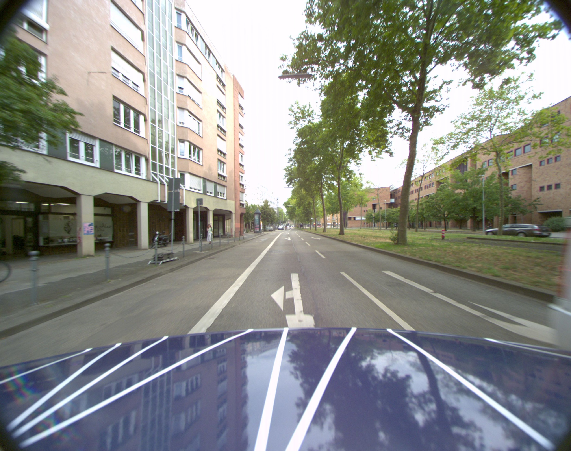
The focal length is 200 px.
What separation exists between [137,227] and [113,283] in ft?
27.6

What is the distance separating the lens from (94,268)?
7.97 meters

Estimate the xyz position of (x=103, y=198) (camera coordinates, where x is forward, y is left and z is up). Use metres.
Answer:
(12.28, 11.22, 1.76)

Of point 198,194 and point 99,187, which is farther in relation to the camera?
point 198,194

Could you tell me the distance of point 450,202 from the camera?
33160 mm

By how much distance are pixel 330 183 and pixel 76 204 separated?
101 ft

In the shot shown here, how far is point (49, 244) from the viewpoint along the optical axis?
1323cm

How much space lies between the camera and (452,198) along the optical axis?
108 ft

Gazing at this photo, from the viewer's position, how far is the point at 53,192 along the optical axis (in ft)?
30.7

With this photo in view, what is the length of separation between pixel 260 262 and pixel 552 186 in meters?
51.3

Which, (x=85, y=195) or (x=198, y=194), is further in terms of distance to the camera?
(x=198, y=194)

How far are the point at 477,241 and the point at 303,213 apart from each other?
4170 cm

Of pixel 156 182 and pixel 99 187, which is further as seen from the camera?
pixel 156 182

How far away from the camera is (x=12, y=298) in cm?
478

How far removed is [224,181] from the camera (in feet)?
75.6

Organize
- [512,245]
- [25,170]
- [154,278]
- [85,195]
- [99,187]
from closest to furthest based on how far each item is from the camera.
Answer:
[154,278]
[25,170]
[85,195]
[99,187]
[512,245]

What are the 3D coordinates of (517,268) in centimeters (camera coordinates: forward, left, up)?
(547, -630, -111)

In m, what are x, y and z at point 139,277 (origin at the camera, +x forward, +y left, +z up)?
(6.59, 4.82, -1.64)

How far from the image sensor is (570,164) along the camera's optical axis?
30378 millimetres

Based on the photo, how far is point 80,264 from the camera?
8786 millimetres

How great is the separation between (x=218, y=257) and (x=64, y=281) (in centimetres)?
603

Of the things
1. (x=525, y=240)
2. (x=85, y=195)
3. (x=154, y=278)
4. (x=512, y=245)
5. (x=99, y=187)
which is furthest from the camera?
(x=525, y=240)

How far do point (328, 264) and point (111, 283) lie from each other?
735 cm
